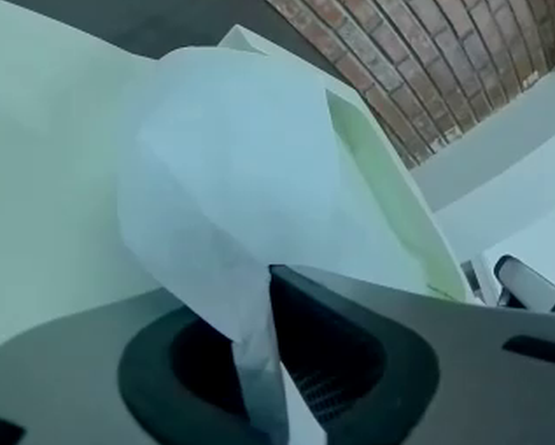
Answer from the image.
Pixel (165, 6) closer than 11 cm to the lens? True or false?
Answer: False
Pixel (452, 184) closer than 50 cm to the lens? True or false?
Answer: False
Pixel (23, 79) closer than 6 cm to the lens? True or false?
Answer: False
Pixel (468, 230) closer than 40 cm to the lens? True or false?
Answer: False
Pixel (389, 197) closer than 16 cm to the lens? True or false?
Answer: False
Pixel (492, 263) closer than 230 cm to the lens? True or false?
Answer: True
